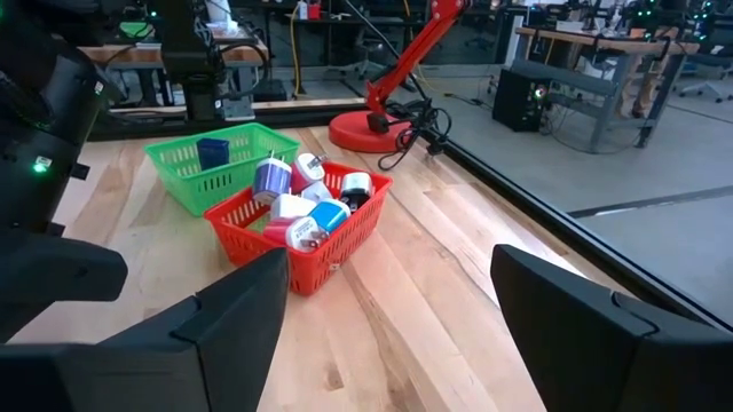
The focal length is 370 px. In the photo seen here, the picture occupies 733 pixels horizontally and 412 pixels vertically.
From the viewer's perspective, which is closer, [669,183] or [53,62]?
[53,62]

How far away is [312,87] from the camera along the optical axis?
13.346 ft

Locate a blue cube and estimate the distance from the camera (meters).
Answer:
(212, 151), 0.435 meters

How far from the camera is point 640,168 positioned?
2684 millimetres

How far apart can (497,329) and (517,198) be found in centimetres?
22.0

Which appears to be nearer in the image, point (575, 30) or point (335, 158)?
point (335, 158)

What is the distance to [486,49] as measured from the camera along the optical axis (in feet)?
16.37

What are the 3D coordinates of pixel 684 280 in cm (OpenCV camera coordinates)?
(138.5, 33.0, 160.7)

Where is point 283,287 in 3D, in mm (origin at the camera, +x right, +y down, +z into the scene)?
(-22, 22, 100)

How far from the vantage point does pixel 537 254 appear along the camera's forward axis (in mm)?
381

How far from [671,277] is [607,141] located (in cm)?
192.0

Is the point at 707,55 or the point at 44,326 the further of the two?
the point at 707,55

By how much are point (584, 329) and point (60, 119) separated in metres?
0.27

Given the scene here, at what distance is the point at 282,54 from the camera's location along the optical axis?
4194 millimetres

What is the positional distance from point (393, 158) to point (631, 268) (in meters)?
0.34

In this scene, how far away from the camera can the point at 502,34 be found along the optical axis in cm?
485.6

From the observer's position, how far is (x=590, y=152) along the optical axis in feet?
9.59

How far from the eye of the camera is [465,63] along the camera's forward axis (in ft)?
16.78
